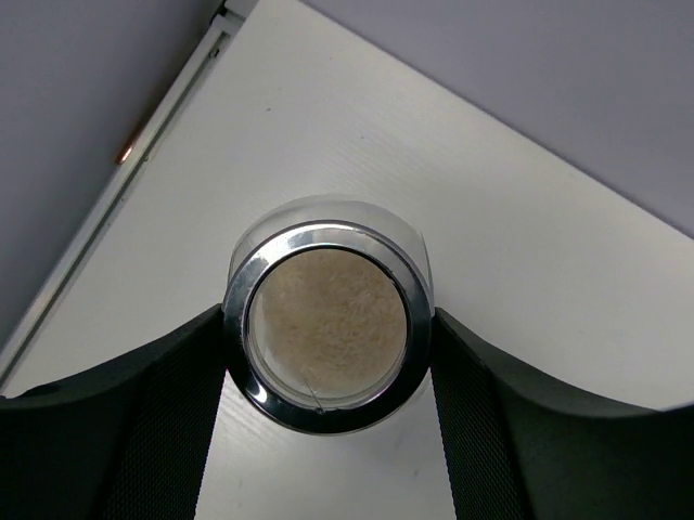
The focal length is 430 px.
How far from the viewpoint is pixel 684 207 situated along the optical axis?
0.299m

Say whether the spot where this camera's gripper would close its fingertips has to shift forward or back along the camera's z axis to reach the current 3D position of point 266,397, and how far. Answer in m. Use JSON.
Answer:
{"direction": "back", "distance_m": 0.018}

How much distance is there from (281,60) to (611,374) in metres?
0.346

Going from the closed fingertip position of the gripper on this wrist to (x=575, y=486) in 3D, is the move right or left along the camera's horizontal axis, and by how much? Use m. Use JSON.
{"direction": "right", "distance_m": 0.037}

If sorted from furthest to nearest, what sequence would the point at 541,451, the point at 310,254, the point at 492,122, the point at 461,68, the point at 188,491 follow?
the point at 492,122 → the point at 461,68 → the point at 310,254 → the point at 188,491 → the point at 541,451

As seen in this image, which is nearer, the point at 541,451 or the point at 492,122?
the point at 541,451

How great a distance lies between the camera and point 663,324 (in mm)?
315

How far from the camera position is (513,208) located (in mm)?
320

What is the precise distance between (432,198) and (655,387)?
218 mm

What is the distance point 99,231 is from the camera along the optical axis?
1.075 ft

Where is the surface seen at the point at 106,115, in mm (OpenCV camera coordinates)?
(-190, -118, 335)

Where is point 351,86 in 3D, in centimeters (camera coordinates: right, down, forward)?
(0.5, -13.6, 32.6)

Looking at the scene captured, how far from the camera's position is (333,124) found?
32.4 cm

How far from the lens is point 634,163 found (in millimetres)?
287

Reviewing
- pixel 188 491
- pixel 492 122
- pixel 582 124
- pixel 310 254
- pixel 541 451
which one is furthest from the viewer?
pixel 492 122

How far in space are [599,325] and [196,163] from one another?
0.328 meters

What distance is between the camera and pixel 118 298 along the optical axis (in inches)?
12.60

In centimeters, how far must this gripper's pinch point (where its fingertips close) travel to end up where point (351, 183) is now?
18.9

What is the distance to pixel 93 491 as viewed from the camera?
0.230 ft

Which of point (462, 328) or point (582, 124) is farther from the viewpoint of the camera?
point (582, 124)

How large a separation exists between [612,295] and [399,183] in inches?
7.11

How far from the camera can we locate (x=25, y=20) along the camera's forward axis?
243 mm

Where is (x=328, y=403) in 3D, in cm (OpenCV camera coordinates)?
(-0.5, 4.5, 13.4)

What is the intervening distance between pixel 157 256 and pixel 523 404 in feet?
1.005

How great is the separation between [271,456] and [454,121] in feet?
0.944

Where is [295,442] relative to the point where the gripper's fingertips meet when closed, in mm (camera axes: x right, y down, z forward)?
(-31, 116, 164)

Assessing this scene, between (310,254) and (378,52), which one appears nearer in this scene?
(310,254)
